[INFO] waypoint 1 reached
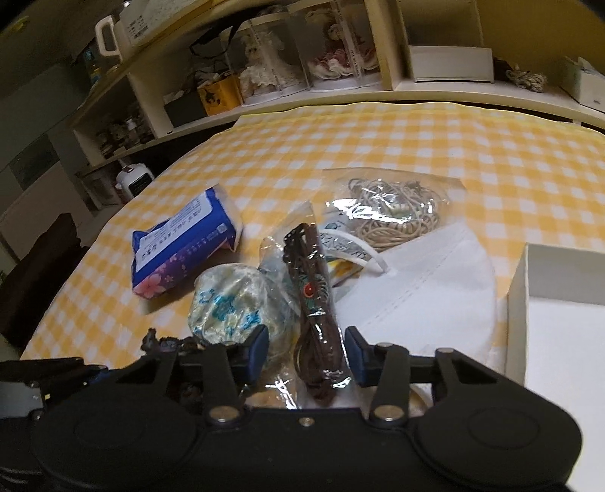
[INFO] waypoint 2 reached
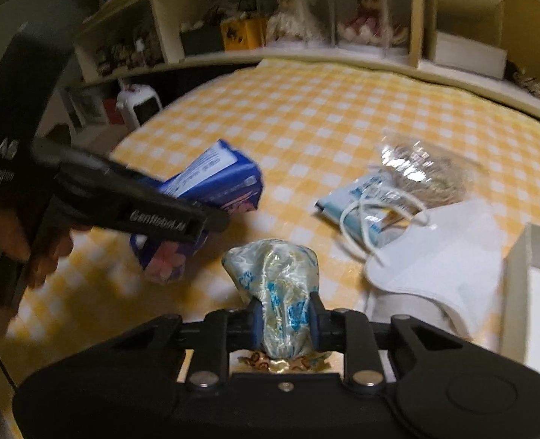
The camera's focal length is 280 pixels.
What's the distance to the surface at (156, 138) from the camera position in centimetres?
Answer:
38.8 cm
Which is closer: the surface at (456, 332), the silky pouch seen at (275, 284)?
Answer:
the silky pouch seen at (275, 284)
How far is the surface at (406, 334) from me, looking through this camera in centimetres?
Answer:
7.1 cm
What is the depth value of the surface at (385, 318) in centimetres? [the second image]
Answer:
17.9 cm
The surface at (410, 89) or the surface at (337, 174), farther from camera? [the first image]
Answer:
the surface at (410, 89)
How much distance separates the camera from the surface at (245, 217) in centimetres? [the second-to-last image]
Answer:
30.0 cm
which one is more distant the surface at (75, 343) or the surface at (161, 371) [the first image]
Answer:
the surface at (75, 343)
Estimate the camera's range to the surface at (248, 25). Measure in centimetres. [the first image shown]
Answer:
44.0 cm
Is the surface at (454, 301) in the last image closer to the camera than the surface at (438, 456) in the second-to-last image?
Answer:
no
